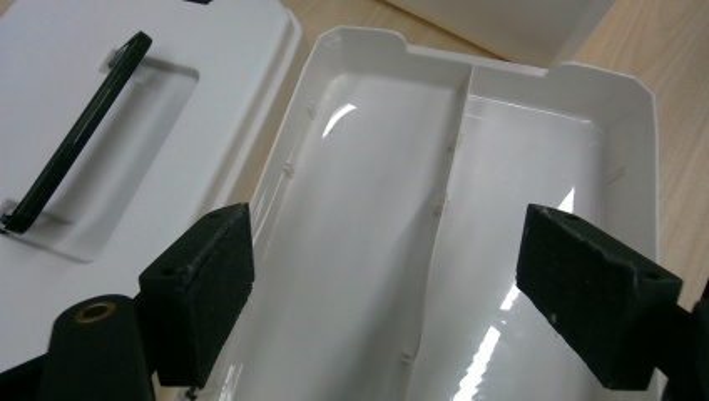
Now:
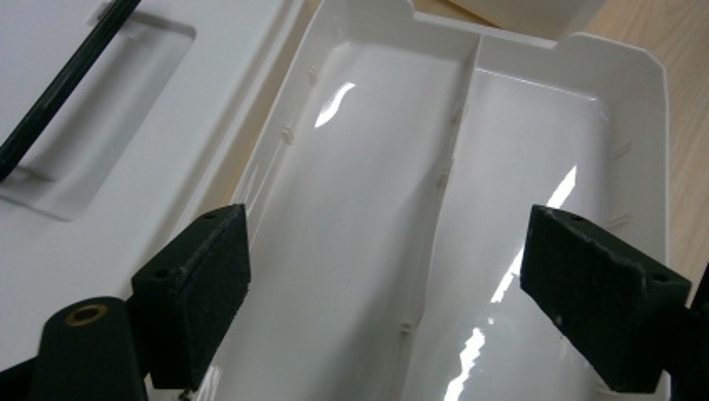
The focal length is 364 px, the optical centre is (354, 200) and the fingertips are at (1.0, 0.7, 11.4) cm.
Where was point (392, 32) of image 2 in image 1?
[386, 64]
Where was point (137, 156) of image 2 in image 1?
[149, 197]
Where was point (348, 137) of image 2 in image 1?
[347, 168]
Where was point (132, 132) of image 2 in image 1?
[144, 173]
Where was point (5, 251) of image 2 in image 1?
[30, 294]
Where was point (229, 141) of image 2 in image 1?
[234, 177]
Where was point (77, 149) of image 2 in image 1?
[93, 191]
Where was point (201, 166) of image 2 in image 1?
[208, 203]
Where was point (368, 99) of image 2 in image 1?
[367, 129]
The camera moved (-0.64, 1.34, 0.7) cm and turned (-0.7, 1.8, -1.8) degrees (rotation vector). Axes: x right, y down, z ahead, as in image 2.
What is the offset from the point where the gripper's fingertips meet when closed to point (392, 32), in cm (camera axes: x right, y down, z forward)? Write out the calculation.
Match in image 1: (386, 64)
Lens distortion: small
Without the rotation = (386, 64) rotated by (0.7, -1.8, 1.8) degrees = (379, 60)
Disparity in y = 60 − 32 = 28 px
Pixels from centre = 60 − 200 = -140 px
Depth = (focal length × move down − pixels from centre × move ahead) ÷ disparity = (364 × 1.34 − (-140) × 0.7) ÷ 28 = (487.76 − (-98)) ÷ 28 = 585.76 ÷ 28 = 20.9 cm
Right of the camera = (x − centre x) × depth ÷ focal length = (392 − 354) × 20.9 ÷ 364 = 2.2 cm
Down from the camera = (y − centre y) × depth ÷ focal length = (32 − 200) × 20.9 ÷ 364 = -9.6 cm
Offset = (right, down, depth) − fingertips = (2.2, -9.6, 20.9) − (1.0, 0.7, 11.4) = (1.2, -10.3, 9.5) cm
Would closing now pinch that exact spot? no
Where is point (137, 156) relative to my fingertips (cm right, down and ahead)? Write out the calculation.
Match in image 1: (149, 197)
Lens distortion: small
Without the rotation = (149, 197) rotated by (0.7, -1.8, 1.8) degrees = (134, 186)
Disparity in y = 186 − 156 = 30 px
Pixels from centre = 186 − 200 = -14 px
Depth = (focal length × move down − pixels from centre × move ahead) ÷ disparity = (364 × 1.34 − (-14) × 0.7) ÷ 30 = (487.76 − (-9.8)) ÷ 30 = 497.56 ÷ 30 = 16.6 cm
Right of the camera = (x − centre x) × depth ÷ focal length = (137 − 354) × 16.6 ÷ 364 = -9.9 cm
Down from the camera = (y − centre y) × depth ÷ focal length = (156 − 200) × 16.6 ÷ 364 = -2.0 cm
Offset = (right, down, depth) − fingertips = (-9.9, -2.0, 16.6) − (1.0, 0.7, 11.4) = (-10.9, -2.7, 5.2) cm
Would closing now pinch that exact spot? no
